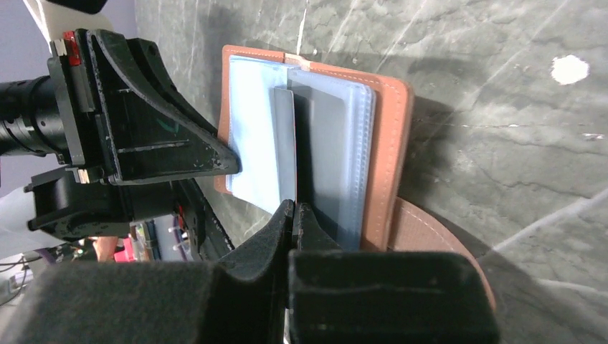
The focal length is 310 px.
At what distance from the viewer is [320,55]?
0.15m

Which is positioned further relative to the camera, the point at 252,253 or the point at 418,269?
the point at 252,253

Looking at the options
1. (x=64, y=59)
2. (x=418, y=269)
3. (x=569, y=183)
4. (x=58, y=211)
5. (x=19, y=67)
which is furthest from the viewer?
(x=19, y=67)

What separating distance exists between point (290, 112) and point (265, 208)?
8.3 centimetres

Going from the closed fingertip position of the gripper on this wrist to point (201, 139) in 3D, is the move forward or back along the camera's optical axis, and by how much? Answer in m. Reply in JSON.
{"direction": "forward", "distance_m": 0.063}

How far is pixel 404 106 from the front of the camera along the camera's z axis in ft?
0.32

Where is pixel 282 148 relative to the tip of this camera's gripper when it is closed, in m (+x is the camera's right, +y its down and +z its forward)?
(-0.009, -0.030, 0.015)

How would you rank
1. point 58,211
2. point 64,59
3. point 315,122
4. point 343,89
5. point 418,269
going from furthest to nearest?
point 58,211 > point 64,59 > point 315,122 > point 343,89 > point 418,269

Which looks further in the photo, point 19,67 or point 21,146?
point 19,67

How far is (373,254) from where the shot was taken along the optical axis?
0.116 feet

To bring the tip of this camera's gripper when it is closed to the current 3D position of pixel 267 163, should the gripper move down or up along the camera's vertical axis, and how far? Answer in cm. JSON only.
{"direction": "up", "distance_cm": 2.3}

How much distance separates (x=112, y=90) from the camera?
0.662ft

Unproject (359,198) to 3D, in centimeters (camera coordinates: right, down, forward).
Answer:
(1.8, 1.0, 11.5)

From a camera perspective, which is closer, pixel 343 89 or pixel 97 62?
pixel 343 89

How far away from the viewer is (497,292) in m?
0.10

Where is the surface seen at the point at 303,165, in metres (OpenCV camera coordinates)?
(-0.003, -0.002, 0.150)

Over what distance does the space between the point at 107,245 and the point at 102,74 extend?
128.4 centimetres

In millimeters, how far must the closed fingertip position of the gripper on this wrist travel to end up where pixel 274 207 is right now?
51

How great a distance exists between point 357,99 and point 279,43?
0.315 ft

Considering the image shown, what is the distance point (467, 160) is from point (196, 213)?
0.32 m

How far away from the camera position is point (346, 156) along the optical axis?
11.4 centimetres

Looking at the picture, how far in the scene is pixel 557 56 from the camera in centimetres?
7.7

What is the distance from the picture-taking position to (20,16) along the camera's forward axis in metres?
0.47

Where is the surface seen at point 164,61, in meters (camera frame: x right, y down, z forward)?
(-0.192, -0.145, 0.409)

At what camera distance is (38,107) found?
0.21 metres

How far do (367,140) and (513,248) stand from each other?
5.5 centimetres
